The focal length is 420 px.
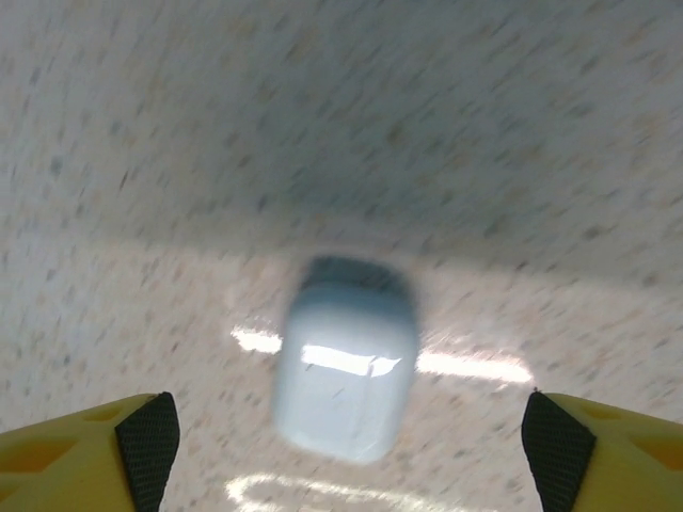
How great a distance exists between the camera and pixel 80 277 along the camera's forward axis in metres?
0.15

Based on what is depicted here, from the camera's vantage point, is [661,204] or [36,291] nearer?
[661,204]

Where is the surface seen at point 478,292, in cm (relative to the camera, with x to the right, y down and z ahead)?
(4.4, 1.1, 13.7)

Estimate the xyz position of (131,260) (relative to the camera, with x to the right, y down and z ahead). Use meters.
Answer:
(-0.075, 0.000, 0.147)

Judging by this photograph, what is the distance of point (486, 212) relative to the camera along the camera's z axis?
130 millimetres

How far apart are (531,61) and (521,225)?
0.155ft

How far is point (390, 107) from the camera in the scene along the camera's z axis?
124 mm

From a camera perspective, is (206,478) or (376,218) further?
(206,478)

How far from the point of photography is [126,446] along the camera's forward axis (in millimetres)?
74

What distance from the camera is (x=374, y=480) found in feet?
0.53

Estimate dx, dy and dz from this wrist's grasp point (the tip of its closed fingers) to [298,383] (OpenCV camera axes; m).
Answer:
(-0.016, 0.006, 0.044)

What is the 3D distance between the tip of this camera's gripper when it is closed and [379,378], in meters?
0.04

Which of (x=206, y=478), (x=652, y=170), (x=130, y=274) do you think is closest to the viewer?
(x=652, y=170)

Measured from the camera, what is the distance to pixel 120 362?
0.16 m

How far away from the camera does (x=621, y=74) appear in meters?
0.12

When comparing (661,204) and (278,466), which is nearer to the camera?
(661,204)

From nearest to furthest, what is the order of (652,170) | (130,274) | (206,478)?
(652,170), (130,274), (206,478)

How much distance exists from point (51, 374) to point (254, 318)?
8.9 cm

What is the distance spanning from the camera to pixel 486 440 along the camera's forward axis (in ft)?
0.49

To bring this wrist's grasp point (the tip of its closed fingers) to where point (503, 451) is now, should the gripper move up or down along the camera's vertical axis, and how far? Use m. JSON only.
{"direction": "down", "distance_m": 0.035}

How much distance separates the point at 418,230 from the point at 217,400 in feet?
0.32

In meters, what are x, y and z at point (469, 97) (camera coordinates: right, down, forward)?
(0.037, -0.048, 0.121)

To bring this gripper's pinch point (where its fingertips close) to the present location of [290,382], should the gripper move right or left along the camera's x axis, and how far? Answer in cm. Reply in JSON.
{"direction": "left", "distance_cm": 1.9}

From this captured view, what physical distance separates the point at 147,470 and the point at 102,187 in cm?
9.9

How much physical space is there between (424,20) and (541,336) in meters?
0.10

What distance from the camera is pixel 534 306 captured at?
0.14 metres

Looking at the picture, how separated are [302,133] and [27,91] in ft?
0.30
